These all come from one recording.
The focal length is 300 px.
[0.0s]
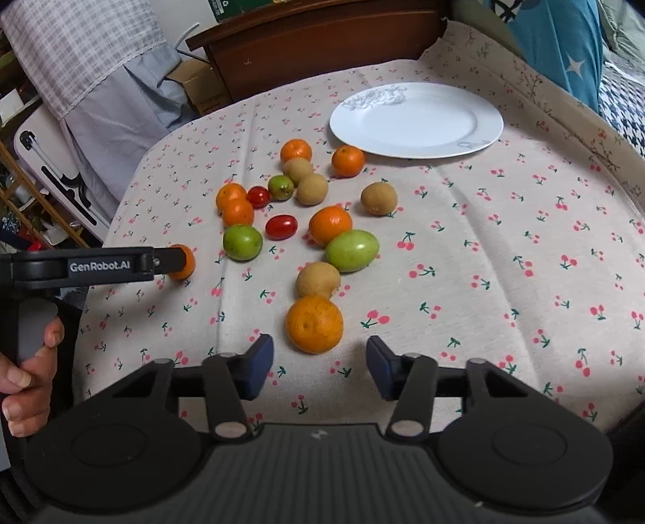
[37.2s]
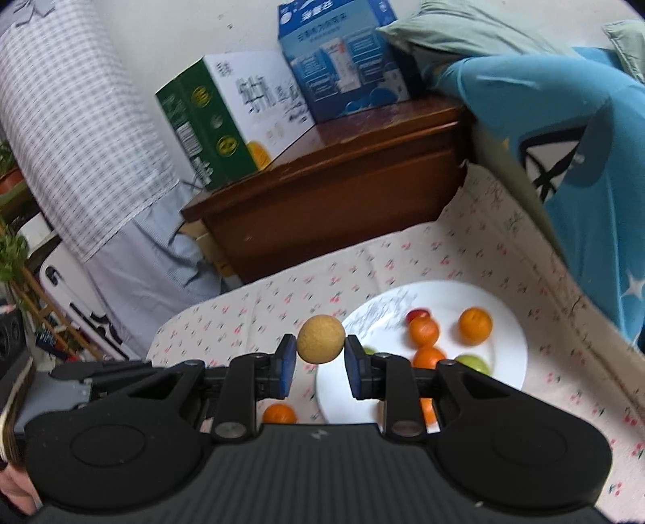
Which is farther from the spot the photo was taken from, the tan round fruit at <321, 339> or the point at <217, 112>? the point at <217, 112>
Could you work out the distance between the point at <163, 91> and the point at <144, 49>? 54.8 centimeters
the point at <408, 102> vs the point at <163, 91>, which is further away the point at <408, 102>
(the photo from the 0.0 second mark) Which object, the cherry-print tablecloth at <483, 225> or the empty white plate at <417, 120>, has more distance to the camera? the empty white plate
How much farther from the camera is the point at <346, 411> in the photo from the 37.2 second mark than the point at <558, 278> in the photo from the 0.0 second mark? 9.1 centimeters
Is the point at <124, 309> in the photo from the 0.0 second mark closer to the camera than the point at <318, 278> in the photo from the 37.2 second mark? yep
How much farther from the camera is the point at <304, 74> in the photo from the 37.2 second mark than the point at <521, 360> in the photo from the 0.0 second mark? 41.6 centimeters
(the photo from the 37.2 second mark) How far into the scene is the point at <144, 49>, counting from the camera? 60.5 centimeters
